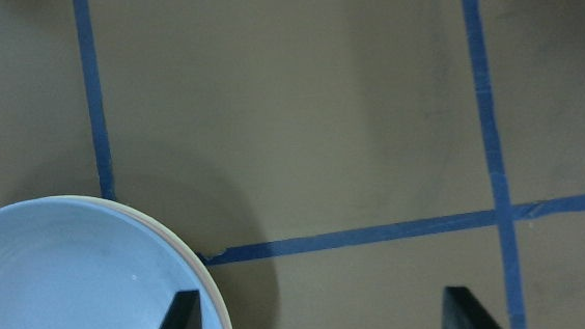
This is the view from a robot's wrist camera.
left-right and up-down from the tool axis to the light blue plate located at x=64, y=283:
Left 153 millimetres; down 52 millimetres.
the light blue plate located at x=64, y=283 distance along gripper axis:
144 millimetres.
